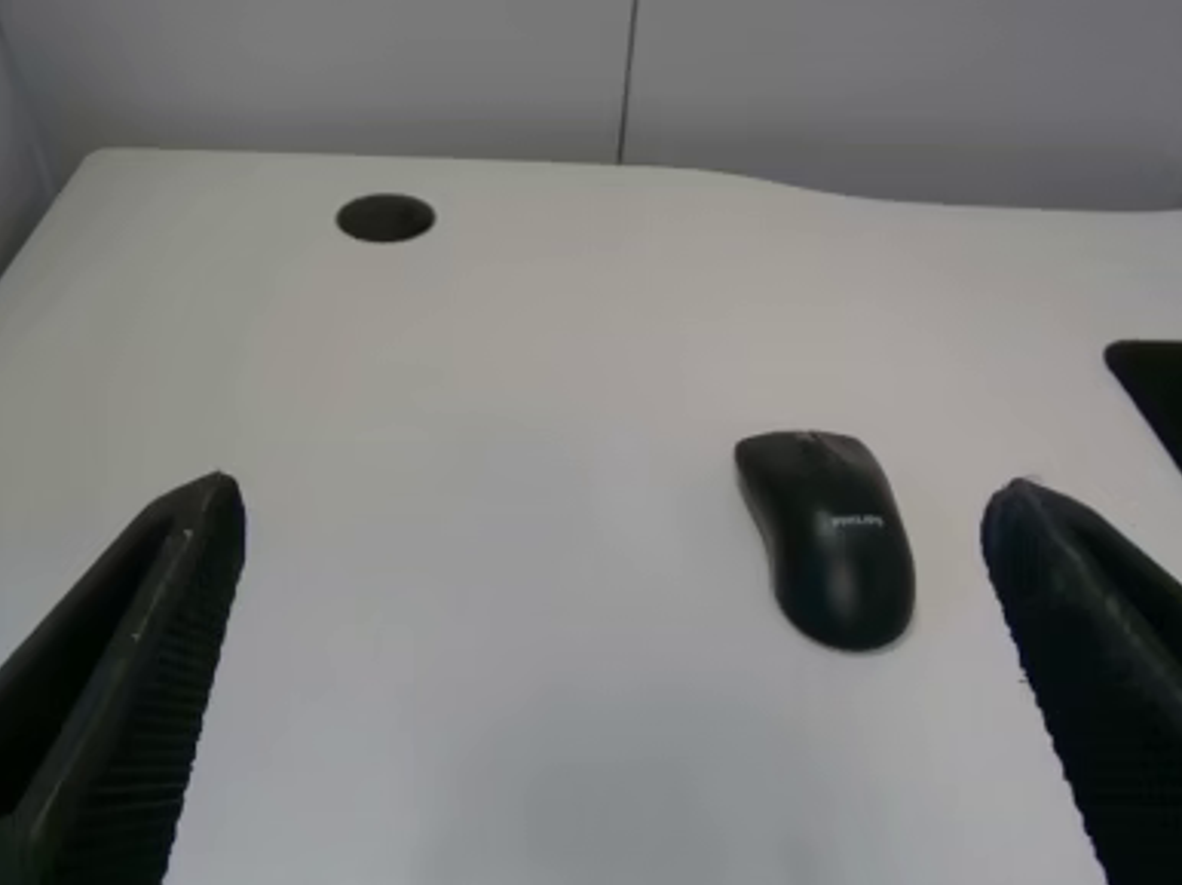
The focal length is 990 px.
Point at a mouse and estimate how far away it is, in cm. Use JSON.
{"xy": [825, 534], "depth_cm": 38.0}
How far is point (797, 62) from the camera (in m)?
0.64
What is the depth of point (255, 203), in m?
0.60
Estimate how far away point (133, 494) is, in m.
0.42
